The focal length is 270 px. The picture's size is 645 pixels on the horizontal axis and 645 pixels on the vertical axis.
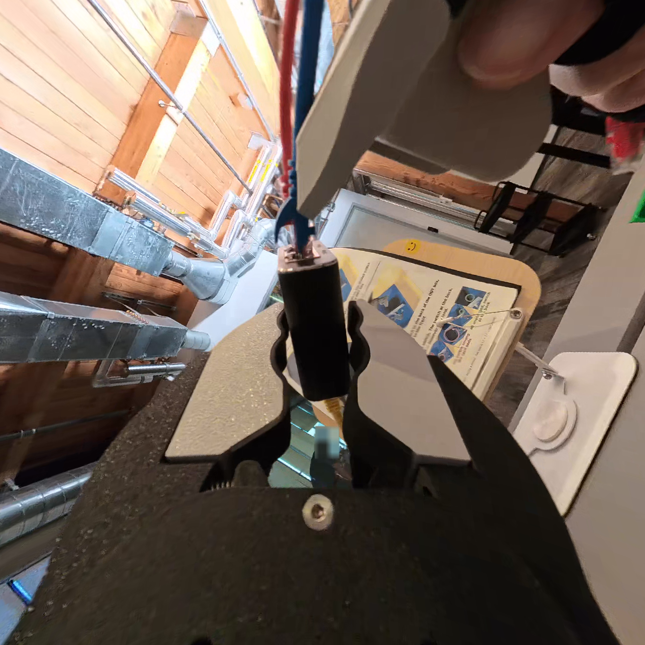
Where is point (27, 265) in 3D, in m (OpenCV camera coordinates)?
(-2.094, -0.402, 1.920)

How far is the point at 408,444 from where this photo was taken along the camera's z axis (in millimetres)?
64

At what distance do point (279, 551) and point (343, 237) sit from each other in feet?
14.900

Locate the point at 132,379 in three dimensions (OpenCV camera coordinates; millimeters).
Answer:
(-1767, 530, 2518)

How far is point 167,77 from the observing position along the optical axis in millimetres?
2067

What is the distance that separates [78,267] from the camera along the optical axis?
206.4cm

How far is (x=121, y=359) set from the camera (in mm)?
2247

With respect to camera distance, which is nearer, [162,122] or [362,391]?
[362,391]

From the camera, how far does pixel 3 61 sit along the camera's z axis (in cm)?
147.4

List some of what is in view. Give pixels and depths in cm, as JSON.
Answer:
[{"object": "switch", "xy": [314, 328], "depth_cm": 10.2}]

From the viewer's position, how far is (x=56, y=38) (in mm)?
1603

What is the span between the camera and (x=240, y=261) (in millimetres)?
2906

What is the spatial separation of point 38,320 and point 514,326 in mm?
2170

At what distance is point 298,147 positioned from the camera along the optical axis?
0.078 meters

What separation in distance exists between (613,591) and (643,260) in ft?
1.324

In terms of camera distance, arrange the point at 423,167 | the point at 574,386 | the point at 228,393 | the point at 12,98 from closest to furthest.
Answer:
the point at 228,393 → the point at 423,167 → the point at 574,386 → the point at 12,98

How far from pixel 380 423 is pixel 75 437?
12.953 ft

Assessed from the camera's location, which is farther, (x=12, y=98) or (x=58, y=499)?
(x=58, y=499)
